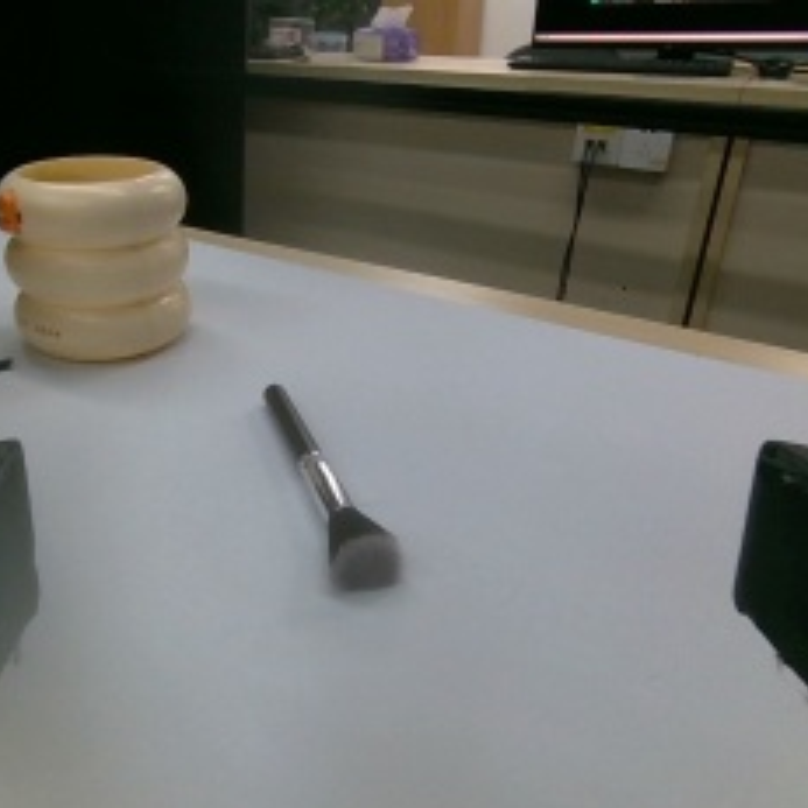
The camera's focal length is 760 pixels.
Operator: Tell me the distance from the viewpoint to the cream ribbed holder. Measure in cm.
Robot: About 38.5 centimetres
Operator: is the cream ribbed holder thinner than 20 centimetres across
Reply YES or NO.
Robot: YES
